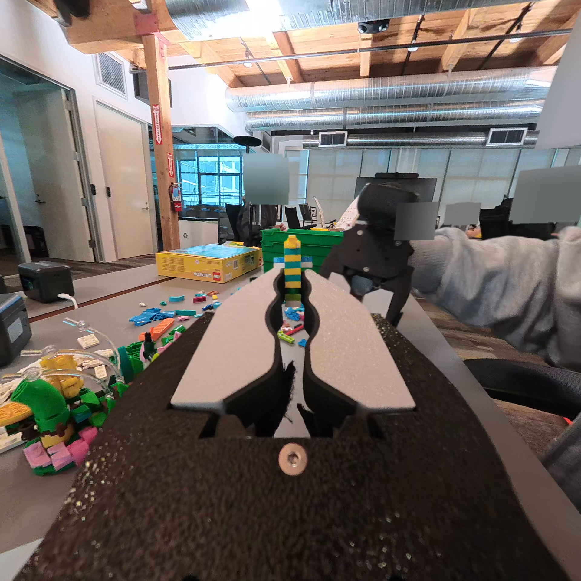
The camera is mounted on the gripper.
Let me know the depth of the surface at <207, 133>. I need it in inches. The surface at <207, 133> sits about 188.5 in away.
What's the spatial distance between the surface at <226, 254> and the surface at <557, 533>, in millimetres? They're about 633 mm apart.
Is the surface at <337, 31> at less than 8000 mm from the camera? yep
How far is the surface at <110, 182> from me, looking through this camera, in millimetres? 3964 mm.
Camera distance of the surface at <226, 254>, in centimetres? Somewhere near 63.4 cm.
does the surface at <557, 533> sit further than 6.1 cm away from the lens yep
